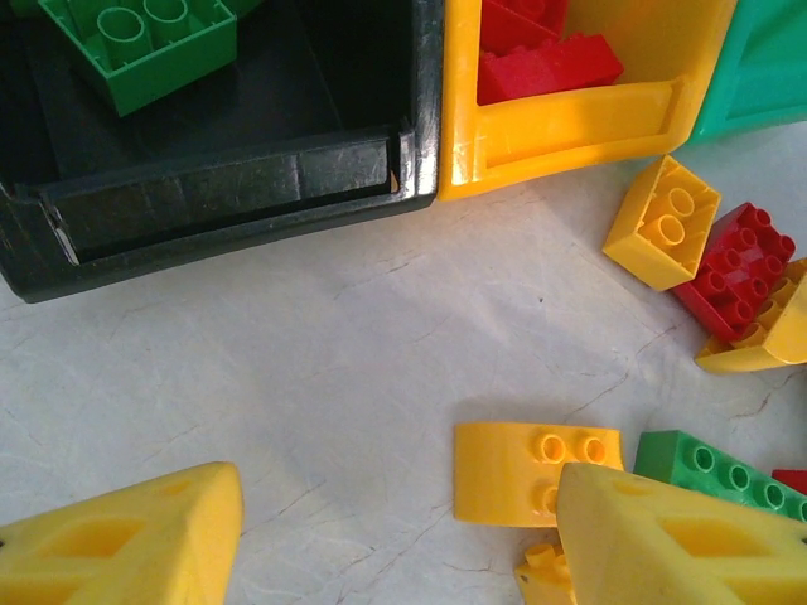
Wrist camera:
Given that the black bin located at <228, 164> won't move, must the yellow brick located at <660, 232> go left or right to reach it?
Left
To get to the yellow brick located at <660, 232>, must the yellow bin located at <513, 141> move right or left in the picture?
Right
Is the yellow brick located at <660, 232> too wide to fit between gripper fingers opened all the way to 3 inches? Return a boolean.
False
